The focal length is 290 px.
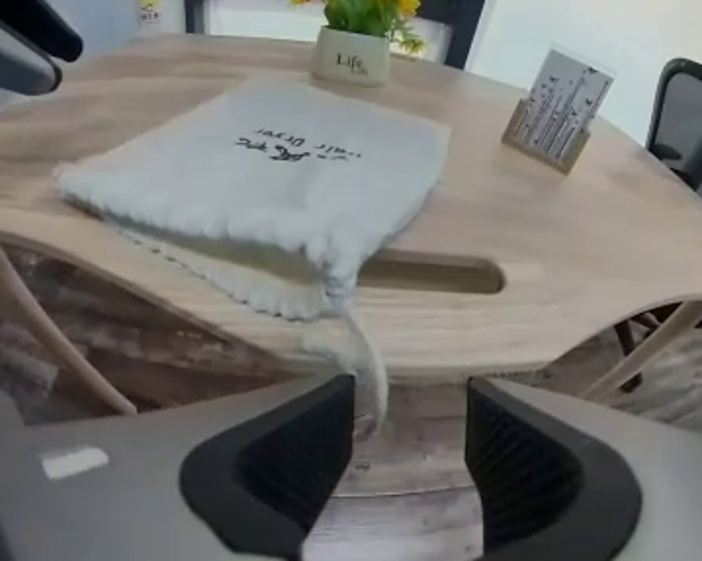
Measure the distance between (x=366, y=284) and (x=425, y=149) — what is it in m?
0.16

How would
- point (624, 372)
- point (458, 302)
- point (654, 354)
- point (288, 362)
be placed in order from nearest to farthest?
point (288, 362) → point (458, 302) → point (654, 354) → point (624, 372)

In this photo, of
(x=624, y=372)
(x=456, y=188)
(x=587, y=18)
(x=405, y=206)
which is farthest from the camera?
(x=587, y=18)

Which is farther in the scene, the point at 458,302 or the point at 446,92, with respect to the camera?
the point at 446,92

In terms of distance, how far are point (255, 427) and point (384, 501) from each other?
83.4 centimetres

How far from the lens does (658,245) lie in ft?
0.74

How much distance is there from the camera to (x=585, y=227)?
0.748 ft

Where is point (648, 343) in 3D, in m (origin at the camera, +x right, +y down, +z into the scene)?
(0.616, 0.163, 0.438)

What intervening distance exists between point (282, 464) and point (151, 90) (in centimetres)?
47.0

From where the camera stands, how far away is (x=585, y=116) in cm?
25.0

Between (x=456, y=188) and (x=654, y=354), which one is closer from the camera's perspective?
(x=456, y=188)

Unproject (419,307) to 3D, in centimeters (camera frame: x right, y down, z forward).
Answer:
(3.9, 1.6, 16.6)

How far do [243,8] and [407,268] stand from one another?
113.0 centimetres

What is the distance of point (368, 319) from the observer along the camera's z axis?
160 mm

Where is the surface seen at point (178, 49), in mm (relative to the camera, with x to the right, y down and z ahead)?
(-384, -455, 479)

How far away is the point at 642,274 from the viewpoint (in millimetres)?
194

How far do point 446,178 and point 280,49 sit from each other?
520 mm

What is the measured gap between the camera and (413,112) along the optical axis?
13.89 inches

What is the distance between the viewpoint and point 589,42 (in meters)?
0.64

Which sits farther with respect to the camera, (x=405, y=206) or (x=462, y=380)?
(x=405, y=206)

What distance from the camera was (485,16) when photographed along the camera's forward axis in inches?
26.49

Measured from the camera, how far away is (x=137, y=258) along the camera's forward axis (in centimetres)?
17.1

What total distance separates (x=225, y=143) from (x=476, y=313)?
237 mm
